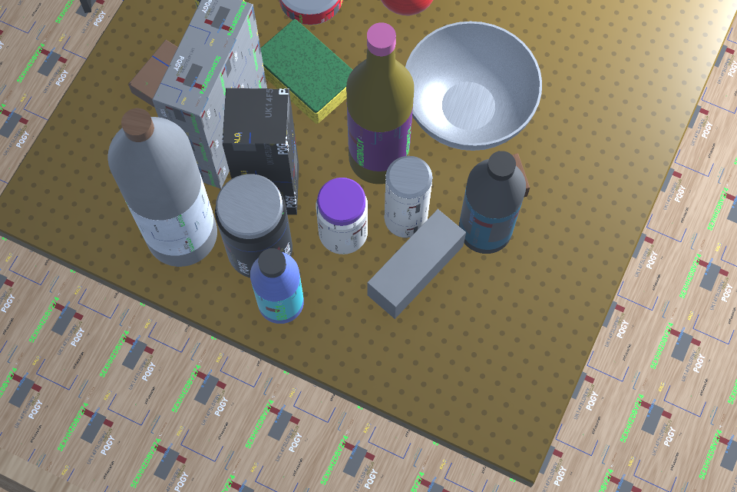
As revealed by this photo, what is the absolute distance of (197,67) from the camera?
1.347 m

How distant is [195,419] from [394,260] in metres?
0.945

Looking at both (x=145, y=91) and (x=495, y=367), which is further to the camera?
(x=145, y=91)

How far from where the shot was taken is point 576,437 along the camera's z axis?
88.40 inches

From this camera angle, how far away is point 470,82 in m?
1.565

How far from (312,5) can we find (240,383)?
924mm

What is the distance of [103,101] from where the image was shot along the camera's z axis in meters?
1.560

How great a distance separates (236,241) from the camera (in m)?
1.358

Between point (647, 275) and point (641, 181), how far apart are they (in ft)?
2.840

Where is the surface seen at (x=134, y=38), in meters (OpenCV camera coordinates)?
(-0.306, -0.270, 1.591)

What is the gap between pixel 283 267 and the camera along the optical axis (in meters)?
1.328

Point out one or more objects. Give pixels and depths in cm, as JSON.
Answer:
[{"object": "bowl", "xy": [474, 85], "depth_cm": 156.3}, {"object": "bottle", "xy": [492, 203], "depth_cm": 135.2}]

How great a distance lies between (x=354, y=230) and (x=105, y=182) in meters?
0.335

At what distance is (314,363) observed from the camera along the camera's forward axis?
1.442 m

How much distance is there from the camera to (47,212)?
1.507 meters

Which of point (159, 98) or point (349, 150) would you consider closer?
point (159, 98)

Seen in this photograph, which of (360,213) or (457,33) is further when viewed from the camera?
(457,33)

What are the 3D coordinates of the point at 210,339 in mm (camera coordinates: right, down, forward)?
(-299, 177, 2309)
